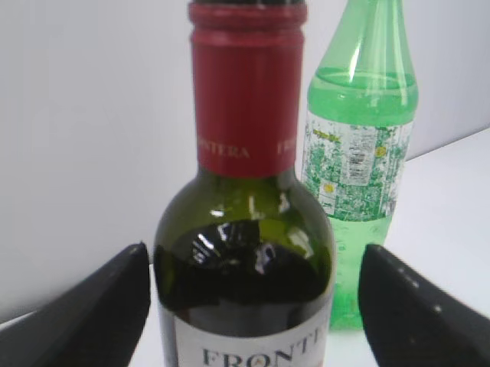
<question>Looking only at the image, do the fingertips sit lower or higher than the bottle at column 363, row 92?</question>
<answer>lower</answer>
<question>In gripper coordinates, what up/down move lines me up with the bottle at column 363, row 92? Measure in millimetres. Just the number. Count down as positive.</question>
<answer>-43</answer>
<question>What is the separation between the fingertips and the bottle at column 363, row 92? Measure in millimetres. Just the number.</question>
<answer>120</answer>
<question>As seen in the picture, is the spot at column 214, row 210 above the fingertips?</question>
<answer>yes</answer>
